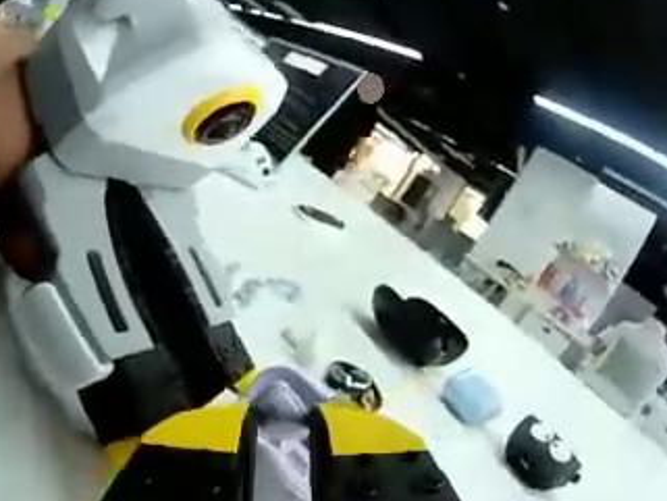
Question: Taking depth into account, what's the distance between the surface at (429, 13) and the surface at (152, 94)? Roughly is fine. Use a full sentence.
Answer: The surface at (429, 13) and the surface at (152, 94) are 447cm apart.

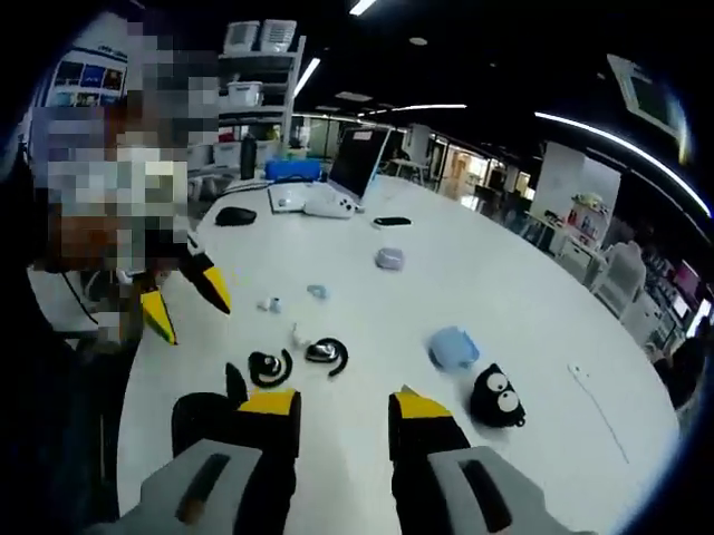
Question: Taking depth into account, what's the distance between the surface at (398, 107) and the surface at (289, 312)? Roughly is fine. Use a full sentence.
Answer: The surface at (398, 107) and the surface at (289, 312) are 637cm apart.

